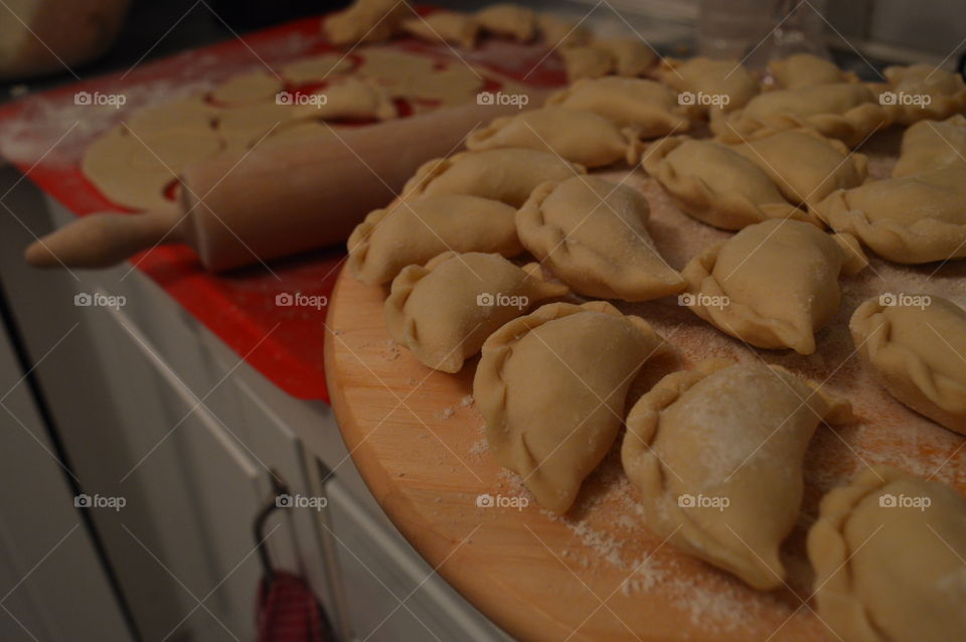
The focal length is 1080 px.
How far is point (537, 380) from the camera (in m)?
0.410
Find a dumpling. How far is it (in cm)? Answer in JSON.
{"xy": [726, 462], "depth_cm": 38.1}
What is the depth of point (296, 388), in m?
0.525
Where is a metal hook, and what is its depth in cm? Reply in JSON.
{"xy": [264, 520], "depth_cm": 62.0}
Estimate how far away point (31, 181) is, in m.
0.722
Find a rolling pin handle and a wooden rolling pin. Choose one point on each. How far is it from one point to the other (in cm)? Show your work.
Rolling pin handle: at (105, 239), depth ~ 57.3 cm
Wooden rolling pin: at (272, 196), depth ~ 57.4 cm
Gap across the image ~ 9.2 cm
Depth gap = 57.4 - 57.3 = 0.1 cm
Straight-line distance = sqrt(gap across the image**2 + depth gap**2) = sqrt(9.2**2 + 0.1**2) = 9.2 cm
